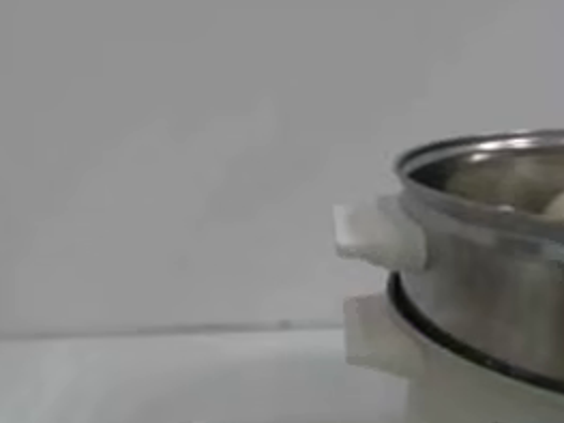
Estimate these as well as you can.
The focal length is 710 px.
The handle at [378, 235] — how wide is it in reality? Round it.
Around 2 inches across.
